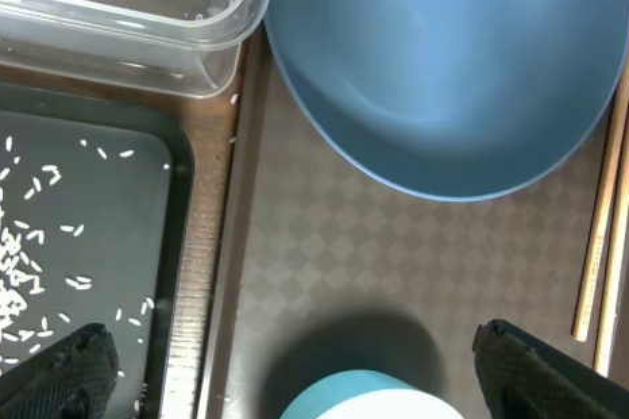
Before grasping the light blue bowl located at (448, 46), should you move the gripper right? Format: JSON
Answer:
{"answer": true}
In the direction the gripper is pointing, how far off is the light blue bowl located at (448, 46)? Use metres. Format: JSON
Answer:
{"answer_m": 0.203}
